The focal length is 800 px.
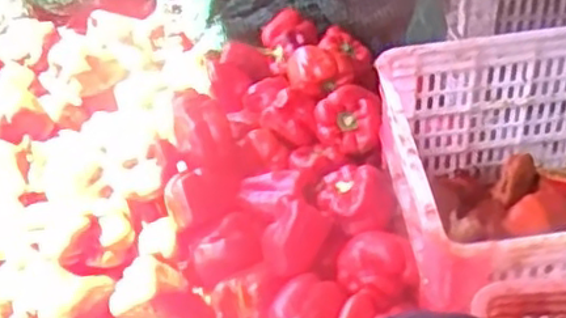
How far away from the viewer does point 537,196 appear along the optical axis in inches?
41.49

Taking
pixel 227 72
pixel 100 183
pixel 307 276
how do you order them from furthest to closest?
pixel 227 72
pixel 100 183
pixel 307 276

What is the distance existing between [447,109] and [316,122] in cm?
18.4

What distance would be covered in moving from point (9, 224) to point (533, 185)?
73.4cm

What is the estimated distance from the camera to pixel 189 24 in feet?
4.787

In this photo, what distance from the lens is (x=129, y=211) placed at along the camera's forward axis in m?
1.078

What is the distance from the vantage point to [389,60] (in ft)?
3.392

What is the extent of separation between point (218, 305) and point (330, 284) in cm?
15.2

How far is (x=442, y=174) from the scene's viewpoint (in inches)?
47.16

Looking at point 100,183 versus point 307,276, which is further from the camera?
point 100,183

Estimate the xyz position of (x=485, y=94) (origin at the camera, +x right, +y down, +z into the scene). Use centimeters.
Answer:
(28.0, -8.8, 110.6)

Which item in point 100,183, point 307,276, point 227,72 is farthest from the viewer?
point 227,72

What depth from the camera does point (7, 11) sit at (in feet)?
4.989

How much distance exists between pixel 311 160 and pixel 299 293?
23.6 centimetres

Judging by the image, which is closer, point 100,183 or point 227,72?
point 100,183

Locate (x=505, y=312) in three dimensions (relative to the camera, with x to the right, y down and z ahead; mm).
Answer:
(217, 150, 780)

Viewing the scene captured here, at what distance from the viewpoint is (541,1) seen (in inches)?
46.00

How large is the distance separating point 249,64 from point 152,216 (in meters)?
0.390

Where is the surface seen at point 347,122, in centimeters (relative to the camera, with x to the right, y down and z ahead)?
(9.0, -5.1, 111.3)

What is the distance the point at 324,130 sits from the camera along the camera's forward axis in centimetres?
112.8

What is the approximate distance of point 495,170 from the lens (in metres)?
1.206

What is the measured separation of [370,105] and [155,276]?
0.377m
